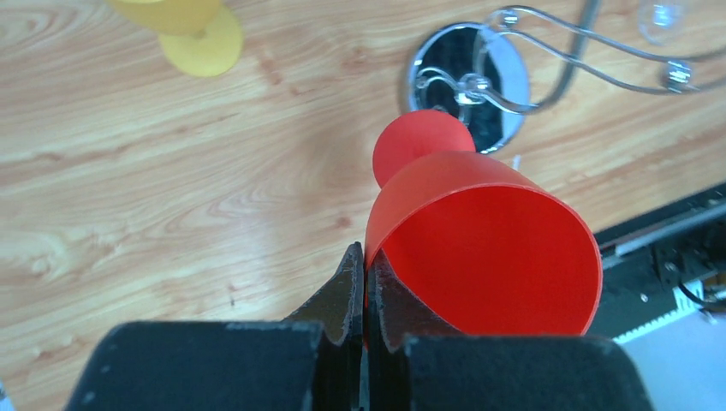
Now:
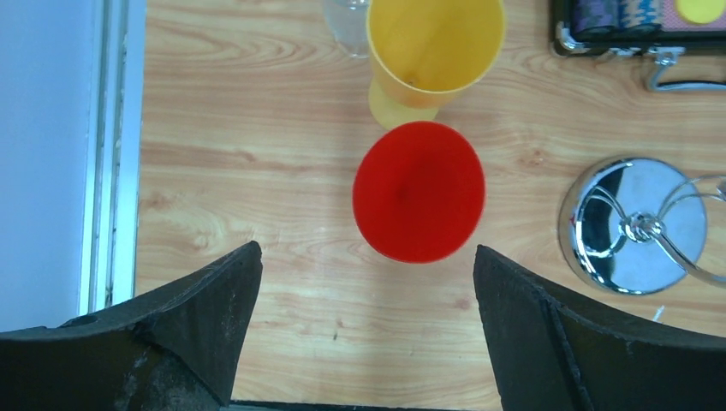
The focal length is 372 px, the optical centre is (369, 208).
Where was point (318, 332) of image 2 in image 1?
[214, 305]
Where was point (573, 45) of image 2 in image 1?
out of view
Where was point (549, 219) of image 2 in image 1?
[392, 111]
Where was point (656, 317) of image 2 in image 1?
[515, 166]
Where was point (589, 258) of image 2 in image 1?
hidden
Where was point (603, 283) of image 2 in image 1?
hidden
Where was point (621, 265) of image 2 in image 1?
hidden
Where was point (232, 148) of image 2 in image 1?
[28, 154]
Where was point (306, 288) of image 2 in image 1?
[181, 268]
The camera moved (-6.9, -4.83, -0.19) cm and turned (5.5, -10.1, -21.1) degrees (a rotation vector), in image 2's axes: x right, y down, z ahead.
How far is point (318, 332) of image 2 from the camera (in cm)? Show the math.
Match in image 1: (214, 305)
Lens distortion: small
Without the rotation = (214, 305) rotated by (-5.5, 10.1, 21.1) degrees = (253, 287)
Parallax in x = 253 - 318 = -65 px
Pixels from centre = 253 - 369 = -116 px
Depth = (focal length * move right - pixels from centre * move ahead) / parallax = (372 * (-6.9) - (-116) * (-0.19)) / (-65) = (-2566.8 - 22.04) / (-65) = -2588.84 / (-65) = 39.8 cm
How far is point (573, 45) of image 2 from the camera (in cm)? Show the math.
Match in image 1: out of view, so can't triangulate
Depth by eye ~ 34.9 cm
